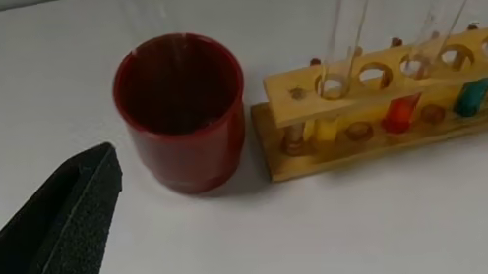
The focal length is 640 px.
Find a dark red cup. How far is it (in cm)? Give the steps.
Position in the image: (178, 77)
Endpoints: (175, 33), (182, 192)
Span in pixels = sqrt((182 - 175)**2 + (192 - 33)**2) = 159 px
Real span ~ 10.9 cm
Depth = focal length * real span / span in pixels = 640 * 10.9 / 159 = 43.9 cm
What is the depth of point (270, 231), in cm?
45.5
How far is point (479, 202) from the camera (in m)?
0.472
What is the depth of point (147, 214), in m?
0.456
